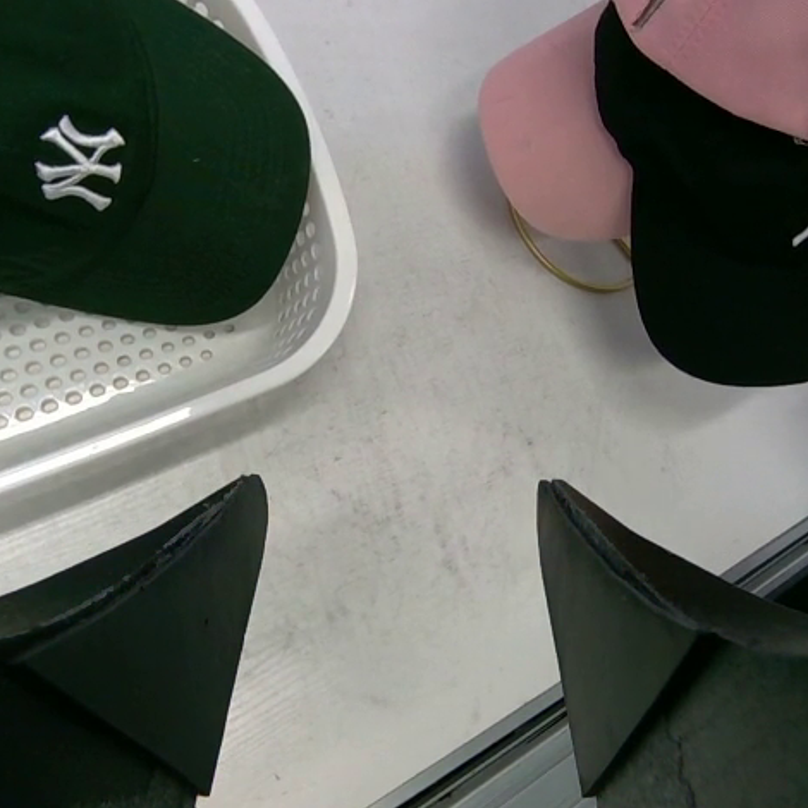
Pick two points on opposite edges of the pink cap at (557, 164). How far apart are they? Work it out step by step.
Physical size ≈ 11.5 cm
Opposite edges: (539, 37), (568, 238)
Size in pixels = sqrt((568 - 539)^2 + (238 - 37)^2) = 203 px
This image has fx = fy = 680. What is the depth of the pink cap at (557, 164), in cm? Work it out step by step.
Depth = focal length * physical size / size in pixels = 680 * 11.5 / 203 = 38.5 cm
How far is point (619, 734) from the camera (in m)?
0.089
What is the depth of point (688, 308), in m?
0.406
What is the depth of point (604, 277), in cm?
51.7
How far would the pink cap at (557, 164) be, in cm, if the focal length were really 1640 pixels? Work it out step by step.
Depth = focal length * physical size / size in pixels = 1640 * 11.5 / 203 = 92.9 cm
